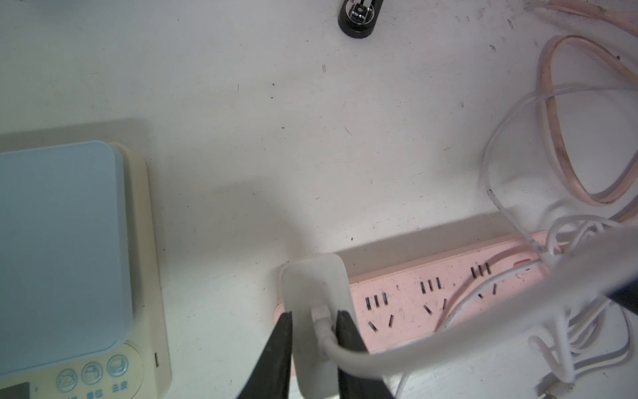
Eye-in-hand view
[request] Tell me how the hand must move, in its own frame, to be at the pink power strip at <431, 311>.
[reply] The gripper should go 8.3 centimeters right, 5.3 centimeters down and 4.6 centimeters forward.
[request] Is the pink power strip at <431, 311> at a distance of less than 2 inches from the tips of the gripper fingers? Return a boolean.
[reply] False
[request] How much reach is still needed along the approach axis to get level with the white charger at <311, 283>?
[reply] Estimated 1.3 centimeters.
